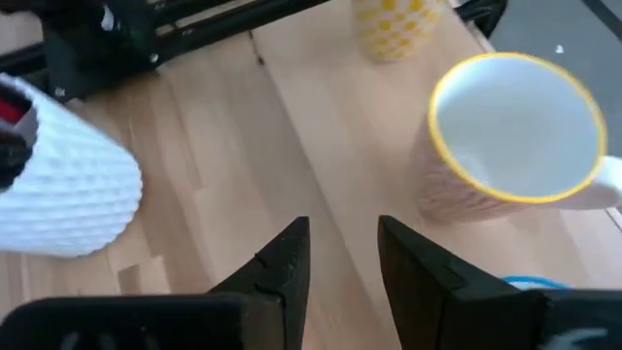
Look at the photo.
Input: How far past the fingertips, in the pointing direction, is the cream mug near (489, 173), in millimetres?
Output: Approx. 122mm.
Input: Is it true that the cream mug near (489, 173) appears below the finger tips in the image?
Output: No.
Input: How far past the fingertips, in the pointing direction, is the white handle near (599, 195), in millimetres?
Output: Approx. 58mm.
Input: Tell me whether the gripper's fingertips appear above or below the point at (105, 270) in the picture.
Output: In the picture, the gripper's fingertips are above the point at (105, 270).
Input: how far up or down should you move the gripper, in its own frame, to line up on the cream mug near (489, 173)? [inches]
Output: Shift 0.9in down.
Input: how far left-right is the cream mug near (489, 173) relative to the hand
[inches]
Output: About 4.5in to the right, I think.
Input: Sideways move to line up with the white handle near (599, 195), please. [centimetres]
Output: About 14.0cm to the right, I think.
